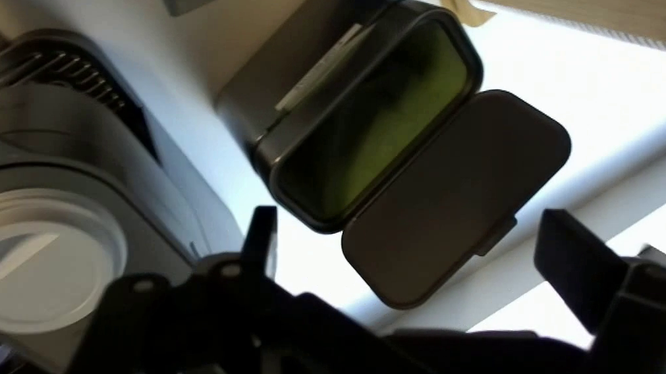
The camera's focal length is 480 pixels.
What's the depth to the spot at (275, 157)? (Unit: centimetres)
About 44.9 cm from the camera.
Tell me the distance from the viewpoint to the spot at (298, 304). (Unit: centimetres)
The spot at (298, 304) sits about 9.5 cm away.
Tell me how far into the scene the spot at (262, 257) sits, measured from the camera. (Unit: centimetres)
Looks like 12.6 cm.
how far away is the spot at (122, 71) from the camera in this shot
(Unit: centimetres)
The depth is 55.5 cm.
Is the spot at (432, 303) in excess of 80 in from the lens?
Nope.
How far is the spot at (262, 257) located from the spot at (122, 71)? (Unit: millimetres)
Estimated: 509 mm.
